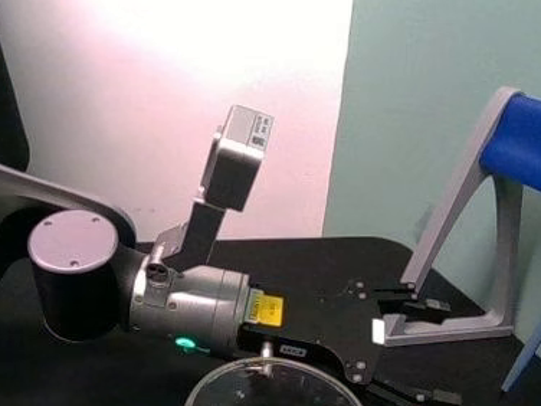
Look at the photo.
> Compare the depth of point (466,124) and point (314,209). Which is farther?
point (314,209)
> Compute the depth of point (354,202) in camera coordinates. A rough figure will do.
approximately 1044 millimetres
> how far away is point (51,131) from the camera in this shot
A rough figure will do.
approximately 979 millimetres
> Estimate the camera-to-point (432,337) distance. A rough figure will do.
approximately 615 millimetres
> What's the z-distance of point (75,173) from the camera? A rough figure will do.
approximately 1015 millimetres
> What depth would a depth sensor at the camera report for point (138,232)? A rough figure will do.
approximately 1086 millimetres
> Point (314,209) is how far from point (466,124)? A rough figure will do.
approximately 463 millimetres
